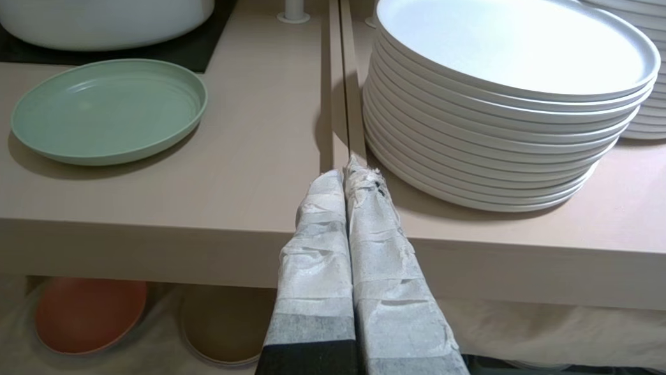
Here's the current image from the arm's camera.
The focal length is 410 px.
spatial distance the beige plate near (226, 331) to the pink plate near (90, 313)	23.4 cm
point-to-point distance the point at (76, 293)–the point at (103, 224)	49.3 cm
far object the pink plate near (90, 313) vs the point at (112, 145)	the pink plate near (90, 313)
the beige plate near (226, 331) vs the point at (125, 53) farther	the beige plate near (226, 331)
the point at (103, 224) depth estimate	31.7 cm
the point at (122, 217) depth from viewpoint	32.0 cm
shallower of the point at (76, 293) and the point at (303, 126)	the point at (303, 126)
the point at (122, 217) to the point at (303, 126) straight line	18.9 cm
